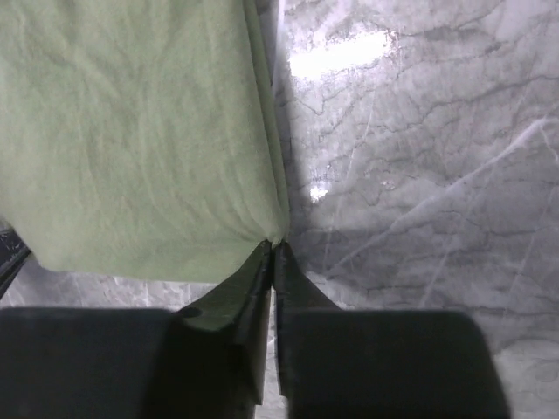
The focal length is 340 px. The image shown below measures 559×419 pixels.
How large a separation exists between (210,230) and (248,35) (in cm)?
8.1

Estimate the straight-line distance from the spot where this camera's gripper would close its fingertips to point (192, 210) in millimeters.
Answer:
40

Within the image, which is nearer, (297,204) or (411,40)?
(411,40)

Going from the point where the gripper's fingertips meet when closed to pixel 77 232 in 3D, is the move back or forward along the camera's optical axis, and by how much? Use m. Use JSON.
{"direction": "forward", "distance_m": 0.037}

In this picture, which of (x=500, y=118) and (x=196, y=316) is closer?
(x=196, y=316)

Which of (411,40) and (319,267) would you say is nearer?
(411,40)

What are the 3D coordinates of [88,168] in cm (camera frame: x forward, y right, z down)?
(16.7, -9.7, -1.9)

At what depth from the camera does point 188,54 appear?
12.5cm

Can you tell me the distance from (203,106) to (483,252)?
0.366ft

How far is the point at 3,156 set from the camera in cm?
18.8

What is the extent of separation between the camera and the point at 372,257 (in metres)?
0.131

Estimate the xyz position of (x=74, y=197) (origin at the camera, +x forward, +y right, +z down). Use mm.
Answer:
(178, -111, -5)

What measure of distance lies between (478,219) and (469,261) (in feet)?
0.051

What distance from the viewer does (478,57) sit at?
9.4 cm

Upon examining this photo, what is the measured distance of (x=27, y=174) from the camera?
0.187 meters

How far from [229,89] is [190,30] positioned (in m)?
0.025

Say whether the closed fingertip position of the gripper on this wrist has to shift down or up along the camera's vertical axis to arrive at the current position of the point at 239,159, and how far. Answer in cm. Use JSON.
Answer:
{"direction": "up", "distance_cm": 3.7}

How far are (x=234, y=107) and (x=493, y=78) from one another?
0.082m

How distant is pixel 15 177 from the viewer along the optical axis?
0.635 ft

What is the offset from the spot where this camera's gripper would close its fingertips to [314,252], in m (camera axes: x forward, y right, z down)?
(-0.005, 0.017, 0.000)

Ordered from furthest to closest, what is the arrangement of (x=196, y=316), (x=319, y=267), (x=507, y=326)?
(x=319, y=267)
(x=507, y=326)
(x=196, y=316)

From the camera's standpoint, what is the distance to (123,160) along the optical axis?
15.6cm

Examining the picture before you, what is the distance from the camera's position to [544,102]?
91 mm

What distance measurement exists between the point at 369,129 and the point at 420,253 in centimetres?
4.8

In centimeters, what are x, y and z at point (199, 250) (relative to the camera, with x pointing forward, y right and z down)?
(16.3, -4.1, 2.0)

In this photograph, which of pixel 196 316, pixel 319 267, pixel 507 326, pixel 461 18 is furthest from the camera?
pixel 319 267

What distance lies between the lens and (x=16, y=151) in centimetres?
18.2
